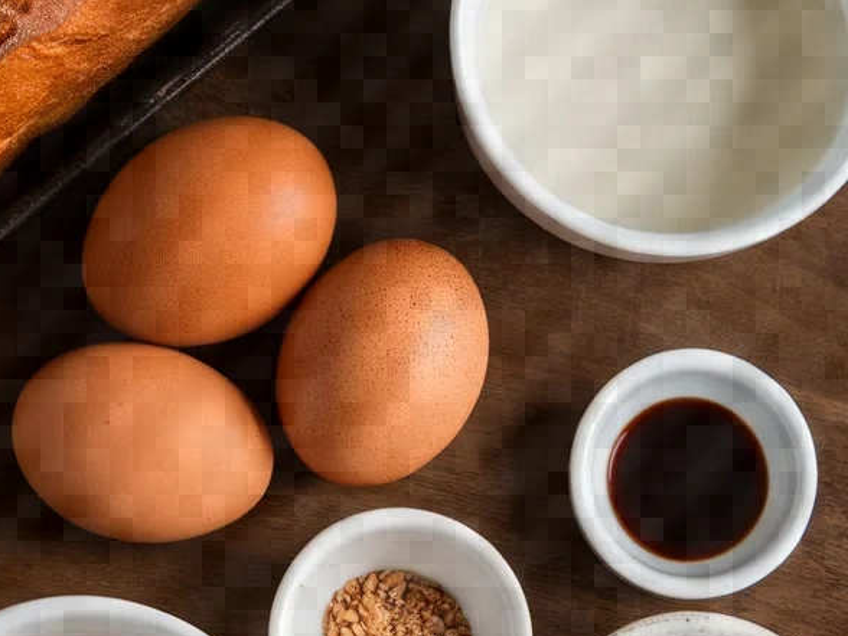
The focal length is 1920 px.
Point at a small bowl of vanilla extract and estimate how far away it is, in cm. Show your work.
Position in the image: (694, 475)
Edge pixels: (681, 351), (707, 599)
Size in pixels = sqrt((707 - 681)**2 + (599 - 351)**2) = 249 px
Physical size ~ 5.8 cm
Depth = focal length * physical size / size in pixels = 1920 * 5.8 / 249 = 44.7 cm
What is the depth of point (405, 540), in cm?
44.0
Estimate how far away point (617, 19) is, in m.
0.430
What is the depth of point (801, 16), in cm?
43.1
